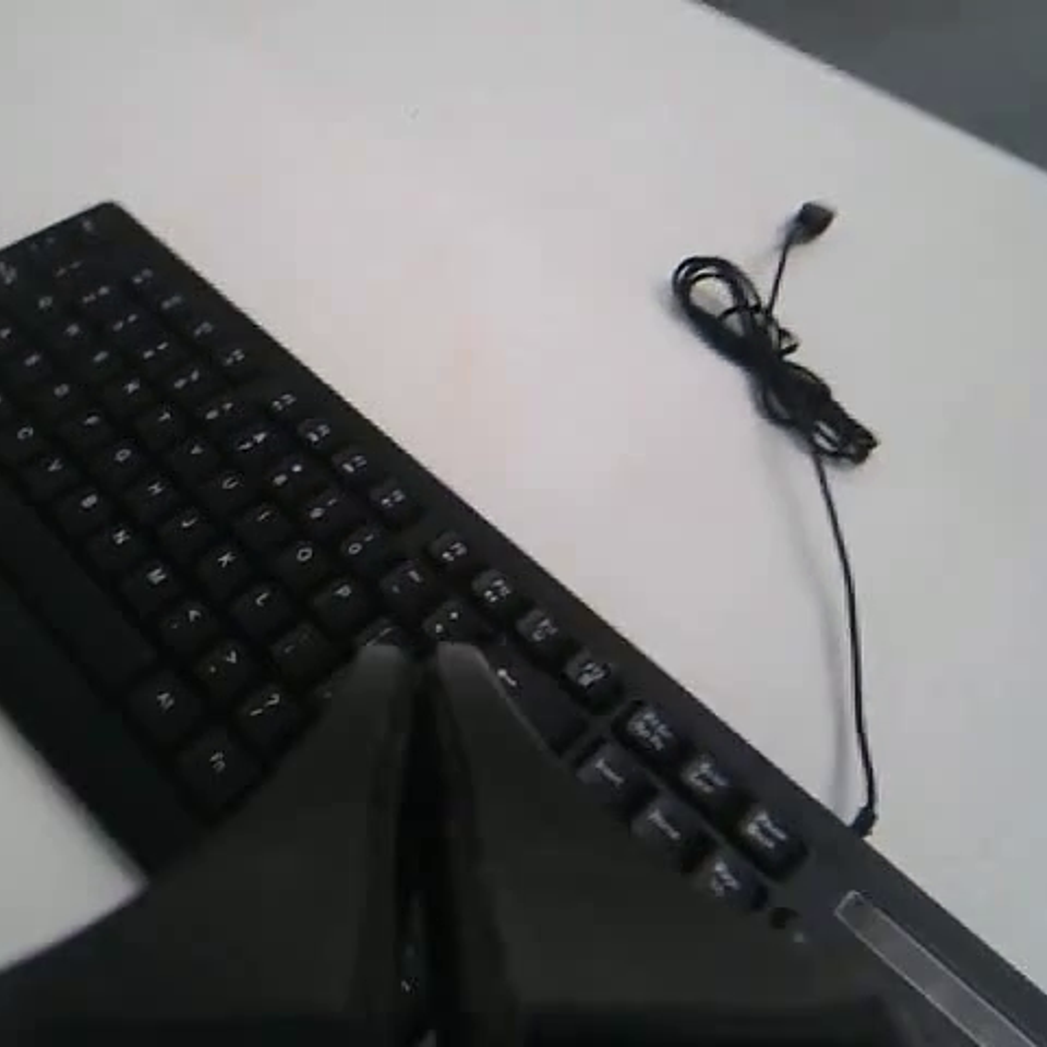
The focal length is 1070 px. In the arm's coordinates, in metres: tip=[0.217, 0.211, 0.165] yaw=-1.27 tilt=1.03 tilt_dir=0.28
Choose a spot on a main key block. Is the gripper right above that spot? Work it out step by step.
Main key block: pixel (99, 435)
Where the gripper would land: below the image
Offset right in the image ≈ -0.092 m
Offset up in the image ≈ 0.189 m
Image right, in the arm's axes = (cos(yaw), sin(yaw)) = (cos(-1.27), sin(-1.27)) = (0.296, -0.955)
Image up, in the arm's axes = (-sin(yaw), cos(yaw)) = (0.955, 0.296)
Move = offset right * image right + offset up * image up = -0.092 * (0.296, -0.955) + 0.189 * (0.955, 0.296) = (0.153, 0.144) m
New position = tip + move = (0.217, 0.211) + (0.153, 0.144) = (0.370, 0.355) m
Length of the move = sqrt(0.153^2 + 0.144^2) = 0.210 m
Lined up (within 0.02 m)? 0.210 >= 0.02, so no
